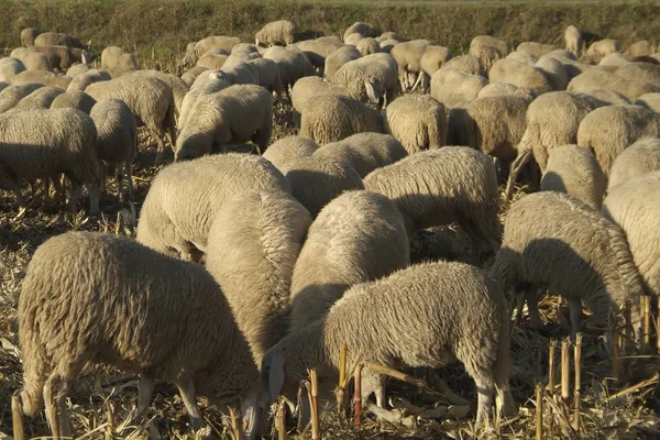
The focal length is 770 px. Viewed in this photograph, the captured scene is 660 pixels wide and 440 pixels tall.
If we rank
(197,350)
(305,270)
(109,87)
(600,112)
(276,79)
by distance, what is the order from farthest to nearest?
(276,79) > (109,87) > (600,112) > (305,270) > (197,350)

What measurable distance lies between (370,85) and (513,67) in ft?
10.4

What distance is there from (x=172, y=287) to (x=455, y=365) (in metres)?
2.29

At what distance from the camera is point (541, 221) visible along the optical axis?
6156 mm

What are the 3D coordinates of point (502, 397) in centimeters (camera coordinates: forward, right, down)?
(462, 103, 106)

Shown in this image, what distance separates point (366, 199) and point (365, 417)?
196cm

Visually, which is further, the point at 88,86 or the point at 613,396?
the point at 88,86

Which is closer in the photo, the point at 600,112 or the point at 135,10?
the point at 600,112

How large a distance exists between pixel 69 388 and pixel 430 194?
408 cm

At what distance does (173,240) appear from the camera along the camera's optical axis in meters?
7.05

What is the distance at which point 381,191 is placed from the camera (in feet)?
24.2

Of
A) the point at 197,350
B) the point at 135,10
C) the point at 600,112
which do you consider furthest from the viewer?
the point at 135,10

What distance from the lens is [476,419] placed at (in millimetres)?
4672

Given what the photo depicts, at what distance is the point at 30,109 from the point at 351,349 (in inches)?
299

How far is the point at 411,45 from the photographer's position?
2234cm

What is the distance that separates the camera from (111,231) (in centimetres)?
859

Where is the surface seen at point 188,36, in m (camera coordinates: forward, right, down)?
(30.86, -5.63, -7.30)

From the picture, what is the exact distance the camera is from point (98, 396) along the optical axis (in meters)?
4.97

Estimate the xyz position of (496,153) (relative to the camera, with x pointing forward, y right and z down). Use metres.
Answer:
(10.98, 2.36, -0.94)

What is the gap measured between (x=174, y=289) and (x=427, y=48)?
60.6 feet

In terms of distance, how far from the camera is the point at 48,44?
92.6 ft

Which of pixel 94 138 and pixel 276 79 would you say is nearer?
pixel 94 138

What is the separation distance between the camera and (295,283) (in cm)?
536
